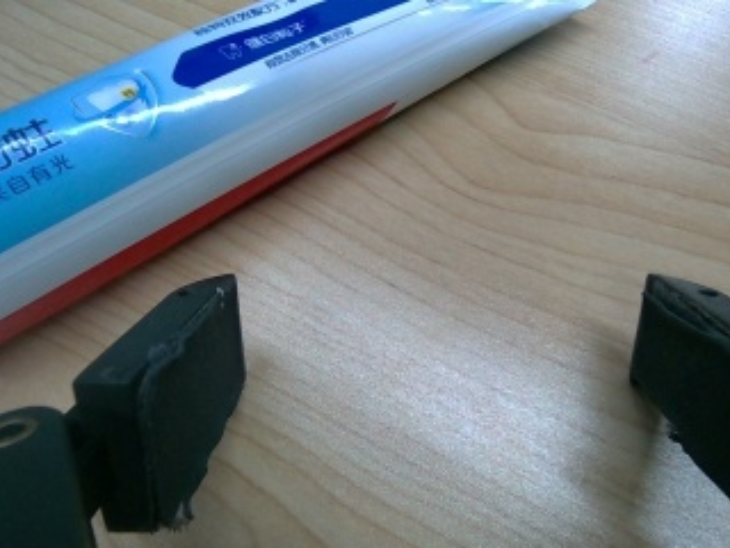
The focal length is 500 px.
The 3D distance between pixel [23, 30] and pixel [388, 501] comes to 18.2 cm.
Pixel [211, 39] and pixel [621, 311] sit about 10.8 cm from each other.
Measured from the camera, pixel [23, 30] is 16.6 cm away.
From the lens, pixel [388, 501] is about 9.2 cm away.
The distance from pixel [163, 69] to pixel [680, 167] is 12.6 cm.
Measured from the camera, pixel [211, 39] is 11.0 cm away.
